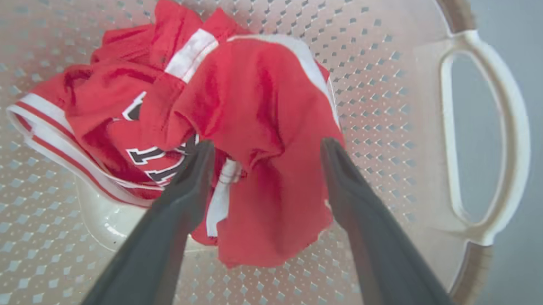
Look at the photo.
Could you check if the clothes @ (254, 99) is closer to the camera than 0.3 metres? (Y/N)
Y
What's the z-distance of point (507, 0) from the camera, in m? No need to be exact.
Approx. 0.31 metres
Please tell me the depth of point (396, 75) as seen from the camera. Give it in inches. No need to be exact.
Approx. 8 inches
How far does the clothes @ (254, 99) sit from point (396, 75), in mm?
Approx. 119 millimetres
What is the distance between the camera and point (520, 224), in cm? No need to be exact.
Approx. 34 centimetres
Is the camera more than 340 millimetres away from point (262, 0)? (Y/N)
N
